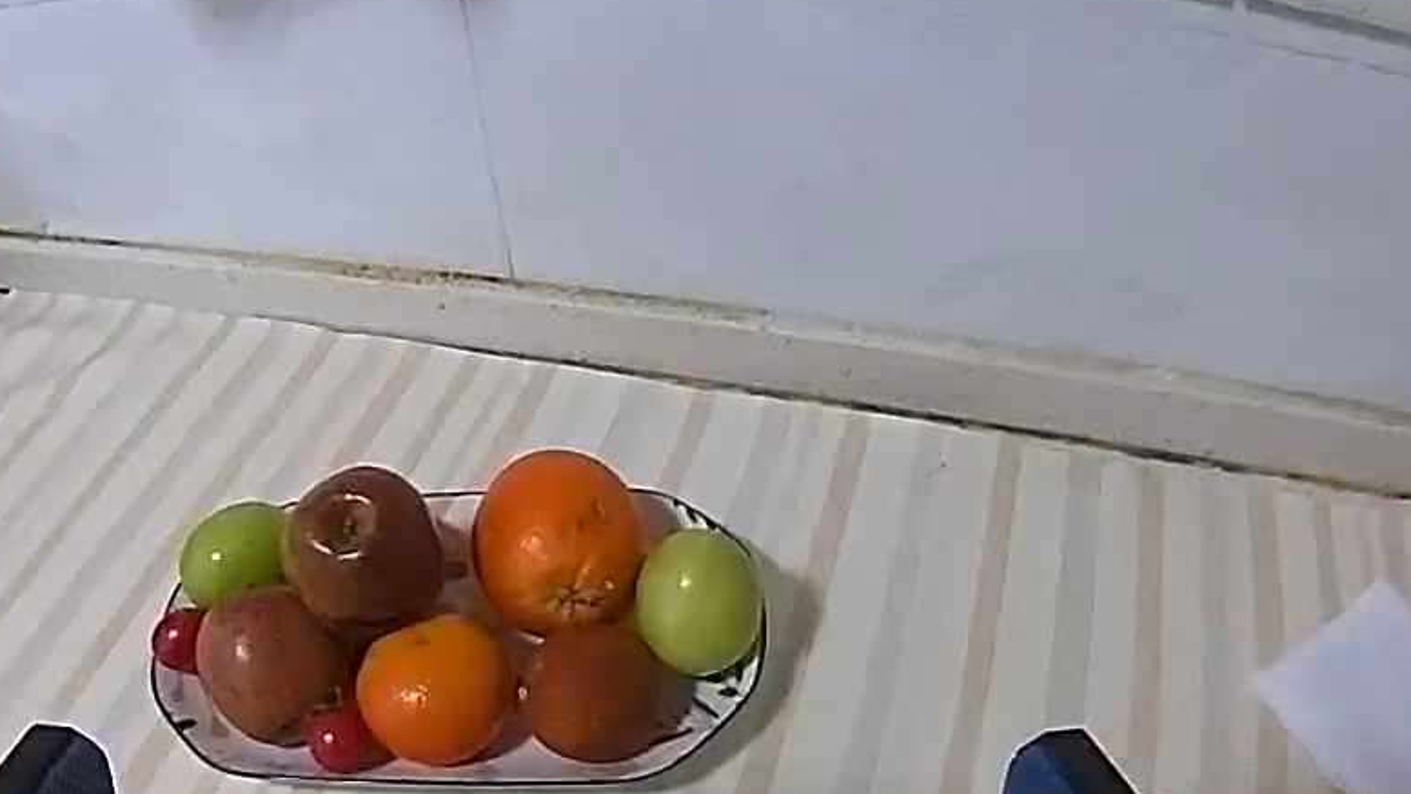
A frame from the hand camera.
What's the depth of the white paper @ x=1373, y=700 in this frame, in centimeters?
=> about 39.4 centimeters
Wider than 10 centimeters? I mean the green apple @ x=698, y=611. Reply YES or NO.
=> NO
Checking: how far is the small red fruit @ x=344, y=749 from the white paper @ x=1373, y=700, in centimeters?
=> about 45.5 centimeters
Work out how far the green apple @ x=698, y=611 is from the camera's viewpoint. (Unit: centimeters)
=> about 43.6 centimeters
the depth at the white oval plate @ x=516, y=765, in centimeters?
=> about 44.6 centimeters
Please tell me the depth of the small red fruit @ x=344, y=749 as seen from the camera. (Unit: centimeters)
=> about 44.0 centimeters
